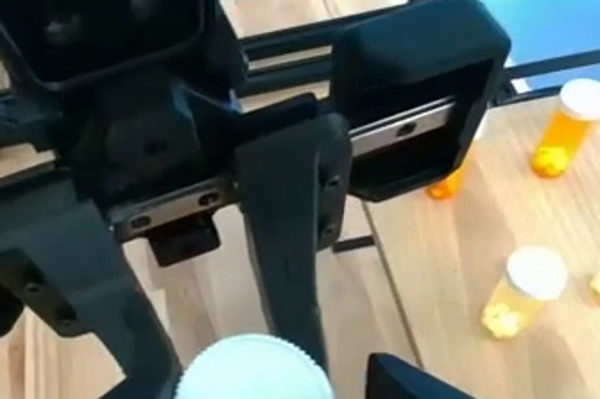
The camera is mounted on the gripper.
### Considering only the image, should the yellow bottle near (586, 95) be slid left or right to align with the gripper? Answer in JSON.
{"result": "left"}

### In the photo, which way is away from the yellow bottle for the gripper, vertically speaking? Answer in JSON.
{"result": "down"}

